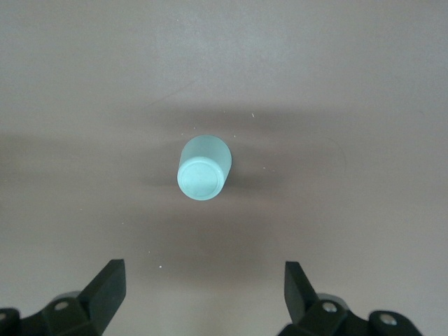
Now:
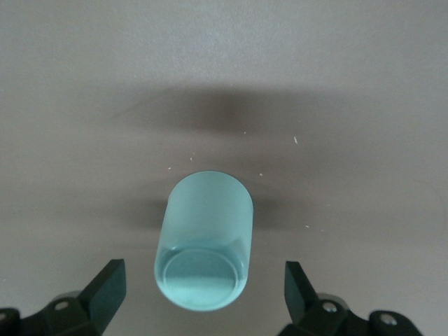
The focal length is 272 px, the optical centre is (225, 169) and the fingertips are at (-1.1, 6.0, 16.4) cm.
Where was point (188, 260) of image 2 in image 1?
[194, 169]
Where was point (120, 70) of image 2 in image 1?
[154, 78]
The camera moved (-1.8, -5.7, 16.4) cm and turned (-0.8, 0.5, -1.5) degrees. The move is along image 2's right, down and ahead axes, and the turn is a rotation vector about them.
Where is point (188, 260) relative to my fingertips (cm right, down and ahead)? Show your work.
Match in image 1: (194, 169)
Lens distortion: small
Corrected for the turn = (194, 169) rotated by (0.8, -0.5, 1.5) degrees = (192, 164)
Parallax in y = 164 - 260 = -96 px
Pixels from centre = 164 - 169 = -5 px
Depth = (focal length * move down - pixels from centre * move ahead) / parallax = (272 * (-5.7) - (-5) * 16.4) / (-96) = (-1550.4 - (-82)) / (-96) = -1468.4 / (-96) = 15.3 cm
Right of the camera = (x - centre x) * depth / focal length = (188 - 225) * 15.3 / 272 = -2.1 cm
Down from the camera = (y - centre y) * depth / focal length = (260 - 169) * 15.3 / 272 = 5.1 cm
From the fingertips = (right, down, depth) - fingertips = (-2.1, 5.1, 15.3) - (-1.1, 6.0, 16.4) = (-1.0, -0.9, -1.1) cm
Would closing now pinch that exact spot? yes
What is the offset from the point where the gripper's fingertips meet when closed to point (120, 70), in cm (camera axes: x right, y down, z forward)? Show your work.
Match in image 1: (154, 78)
Lens distortion: small
Corrected for the turn = (154, 78) rotated by (0.8, -0.5, 1.5) degrees = (154, 72)
Parallax in x = 154 - 120 = 34 px
Pixels from centre = 154 - 225 = -71 px
Depth = (focal length * move right - pixels from centre * move ahead) / parallax = (272 * (-1.8) - (-71) * 16.4) / 34 = (-489.6 - (-1164.4)) / 34 = 674.8 / 34 = 19.8 cm
Right of the camera = (x - centre x) * depth / focal length = (120 - 225) * 19.8 / 272 = -7.6 cm
Down from the camera = (y - centre y) * depth / focal length = (70 - 169) * 19.8 / 272 = -7.2 cm
From the fingertips = (right, down, depth) - fingertips = (-7.6, -7.2, 19.8) - (-1.1, 6.0, 16.4) = (-6.5, -13.2, 3.4) cm
Would closing now pinch that exact spot? no
